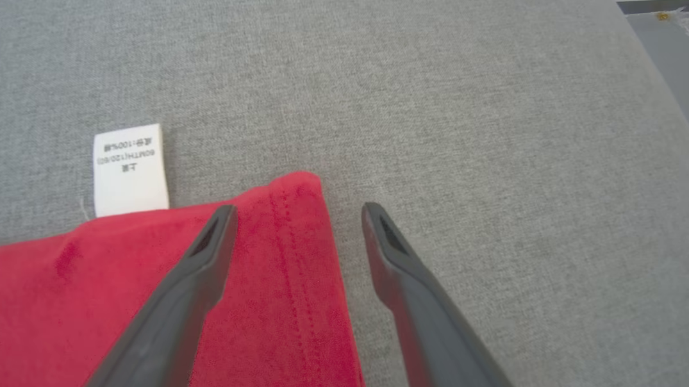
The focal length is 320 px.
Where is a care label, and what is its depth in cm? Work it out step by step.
Location: (128, 160)
Endpoints: (93, 174), (163, 166)
Size in the image = √((163 - 93)² + (174 - 166)²) = 70 px
Actual size ≈ 2.6 cm
Depth = focal length × actual size / size in the image = 320 × 2.6 / 70 = 11.9 cm
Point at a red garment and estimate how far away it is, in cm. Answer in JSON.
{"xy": [17, 311], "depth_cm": 9.8}
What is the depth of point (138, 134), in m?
0.118
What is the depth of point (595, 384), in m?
0.103
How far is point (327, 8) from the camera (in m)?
0.139
